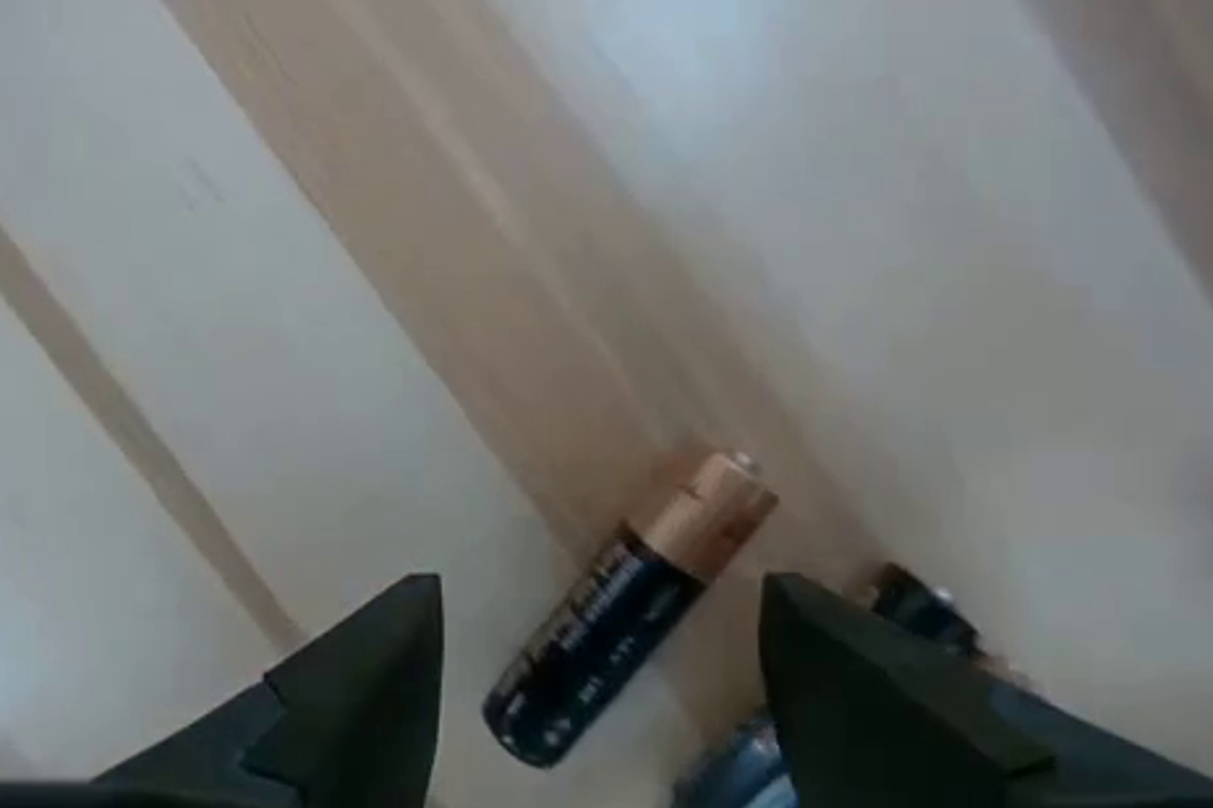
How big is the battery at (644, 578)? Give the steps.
Actual size ~ 5.1 cm
Edges: (504, 747), (746, 458)
Size in pixels = sqrt((746 - 504)**2 + (747 - 458)**2) = 377 px
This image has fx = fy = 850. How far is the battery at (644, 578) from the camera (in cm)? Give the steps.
Distance = focal length * actual size / size in pixels = 850 * 5.1 / 377 = 11.5 cm
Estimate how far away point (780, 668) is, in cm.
9.5
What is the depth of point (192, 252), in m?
0.118
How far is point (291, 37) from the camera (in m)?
0.112
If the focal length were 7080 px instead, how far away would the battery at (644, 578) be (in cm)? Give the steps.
Distance = focal length * actual size / size in pixels = 7080 * 5.1 / 377 = 95.8 cm
